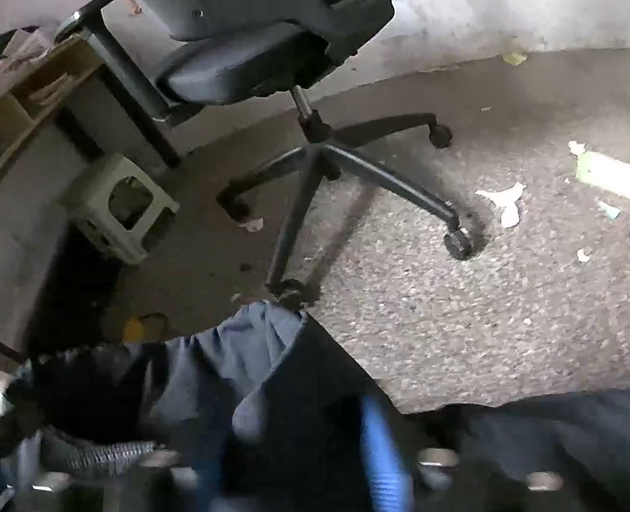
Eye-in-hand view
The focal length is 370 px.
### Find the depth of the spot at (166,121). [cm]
53

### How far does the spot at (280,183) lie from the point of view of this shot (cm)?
106

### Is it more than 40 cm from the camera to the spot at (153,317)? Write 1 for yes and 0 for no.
1

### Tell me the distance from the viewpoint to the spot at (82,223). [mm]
1030

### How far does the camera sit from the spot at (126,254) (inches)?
42

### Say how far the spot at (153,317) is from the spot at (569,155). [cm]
121

